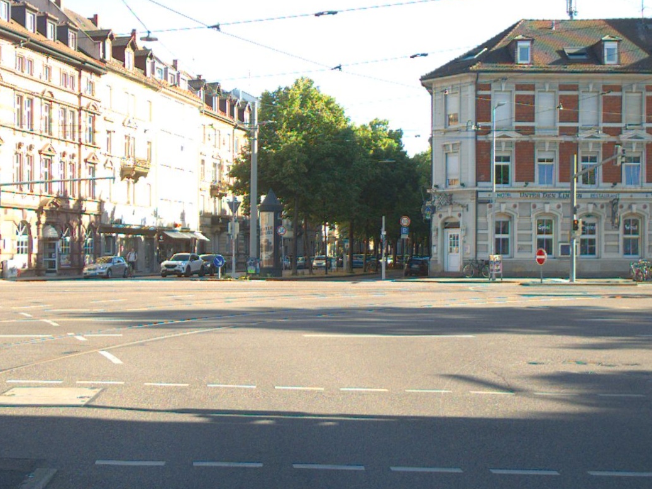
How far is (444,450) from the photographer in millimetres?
7729

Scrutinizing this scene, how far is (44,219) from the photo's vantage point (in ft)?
218

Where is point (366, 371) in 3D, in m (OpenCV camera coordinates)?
(0.48, 1.45, 12.21)

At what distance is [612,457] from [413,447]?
146 centimetres

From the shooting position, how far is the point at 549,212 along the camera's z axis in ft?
193

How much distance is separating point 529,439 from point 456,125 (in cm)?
5221

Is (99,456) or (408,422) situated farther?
(408,422)

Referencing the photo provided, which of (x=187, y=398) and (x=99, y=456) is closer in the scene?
(x=99, y=456)

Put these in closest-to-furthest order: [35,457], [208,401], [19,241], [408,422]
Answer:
1. [35,457]
2. [408,422]
3. [208,401]
4. [19,241]

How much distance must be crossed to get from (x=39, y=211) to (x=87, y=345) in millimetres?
54279

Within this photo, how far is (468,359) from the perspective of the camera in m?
13.7

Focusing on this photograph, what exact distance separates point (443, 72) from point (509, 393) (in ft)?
166

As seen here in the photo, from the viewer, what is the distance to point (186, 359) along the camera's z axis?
13.0 meters

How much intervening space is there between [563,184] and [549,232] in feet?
9.02

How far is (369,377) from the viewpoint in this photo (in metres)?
11.6

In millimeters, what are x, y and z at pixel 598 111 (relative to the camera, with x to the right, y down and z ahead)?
(15560, -7282, 59303)

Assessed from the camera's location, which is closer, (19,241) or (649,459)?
(649,459)

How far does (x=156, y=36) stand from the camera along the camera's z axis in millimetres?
33280

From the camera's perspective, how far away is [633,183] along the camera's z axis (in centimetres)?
5952

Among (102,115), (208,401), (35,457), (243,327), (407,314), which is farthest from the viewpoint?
(102,115)

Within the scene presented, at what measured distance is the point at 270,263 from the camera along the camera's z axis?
64984 millimetres

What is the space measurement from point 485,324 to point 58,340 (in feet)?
27.0

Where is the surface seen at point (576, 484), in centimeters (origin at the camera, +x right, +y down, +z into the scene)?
(164, 151, 680)
